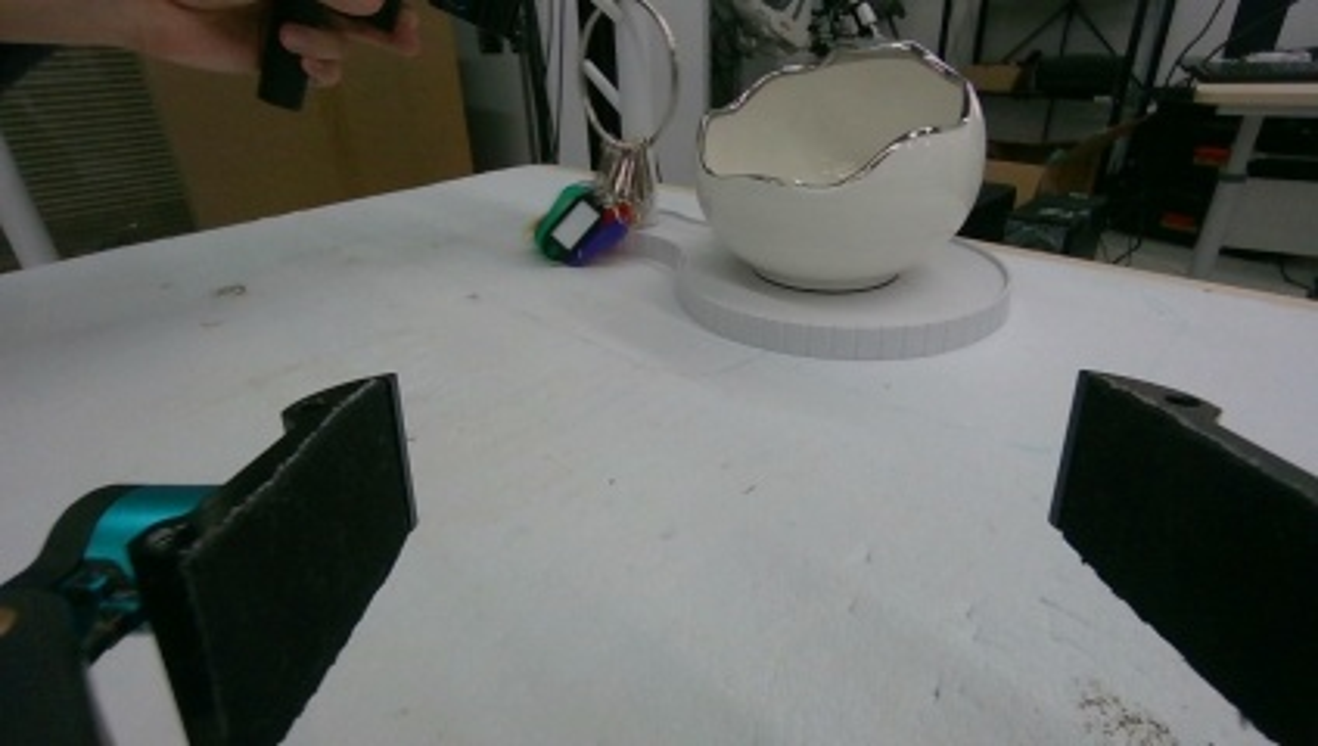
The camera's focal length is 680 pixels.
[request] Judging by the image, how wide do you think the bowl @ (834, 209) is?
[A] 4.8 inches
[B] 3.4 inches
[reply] A
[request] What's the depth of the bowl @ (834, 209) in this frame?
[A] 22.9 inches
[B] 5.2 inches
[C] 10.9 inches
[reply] C
